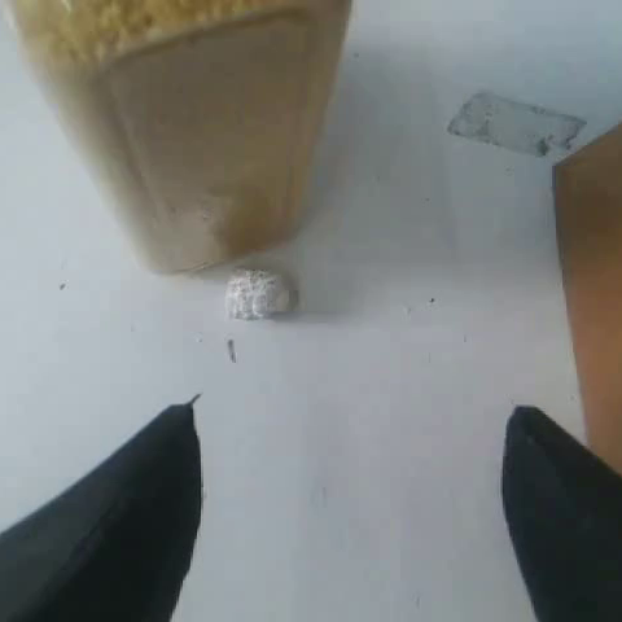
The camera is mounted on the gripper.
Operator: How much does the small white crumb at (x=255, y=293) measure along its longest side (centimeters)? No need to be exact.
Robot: 2 cm.
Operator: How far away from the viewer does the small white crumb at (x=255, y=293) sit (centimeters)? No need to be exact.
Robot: 20 cm.
